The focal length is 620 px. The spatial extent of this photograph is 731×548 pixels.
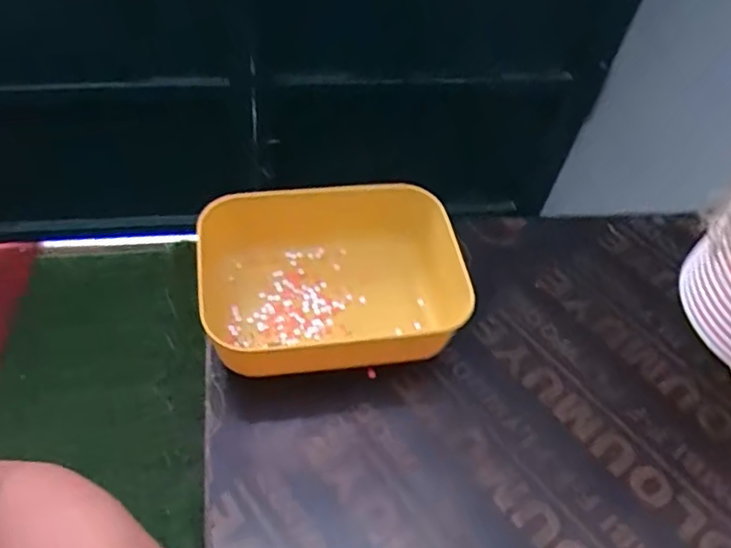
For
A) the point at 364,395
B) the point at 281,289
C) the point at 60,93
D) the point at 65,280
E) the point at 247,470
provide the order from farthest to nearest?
1. the point at 65,280
2. the point at 60,93
3. the point at 281,289
4. the point at 364,395
5. the point at 247,470

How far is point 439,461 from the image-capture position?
0.44m

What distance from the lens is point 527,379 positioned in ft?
1.57

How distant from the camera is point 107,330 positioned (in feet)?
4.66

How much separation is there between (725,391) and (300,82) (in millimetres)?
1058

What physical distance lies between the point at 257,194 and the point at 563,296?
269 millimetres

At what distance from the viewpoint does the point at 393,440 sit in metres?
0.44

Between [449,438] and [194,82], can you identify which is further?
[194,82]

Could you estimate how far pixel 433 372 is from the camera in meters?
0.47

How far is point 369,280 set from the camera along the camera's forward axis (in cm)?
51.3

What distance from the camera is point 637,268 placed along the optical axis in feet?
1.85

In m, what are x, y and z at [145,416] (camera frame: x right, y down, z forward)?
(-0.470, 0.305, 1.305)

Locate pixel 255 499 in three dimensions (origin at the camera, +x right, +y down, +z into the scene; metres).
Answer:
(-0.072, 0.147, 0.404)

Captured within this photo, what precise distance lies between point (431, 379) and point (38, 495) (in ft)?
0.88

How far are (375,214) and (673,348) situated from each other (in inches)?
10.31

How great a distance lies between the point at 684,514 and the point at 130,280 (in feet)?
4.36

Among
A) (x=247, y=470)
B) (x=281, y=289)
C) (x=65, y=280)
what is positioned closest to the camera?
(x=247, y=470)

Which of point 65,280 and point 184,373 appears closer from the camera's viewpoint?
point 184,373

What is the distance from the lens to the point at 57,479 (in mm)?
340

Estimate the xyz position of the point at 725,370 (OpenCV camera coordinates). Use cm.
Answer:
(28.0, 7.5, 50.2)

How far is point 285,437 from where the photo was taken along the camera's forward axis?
0.43 meters

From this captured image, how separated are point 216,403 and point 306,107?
1.05m
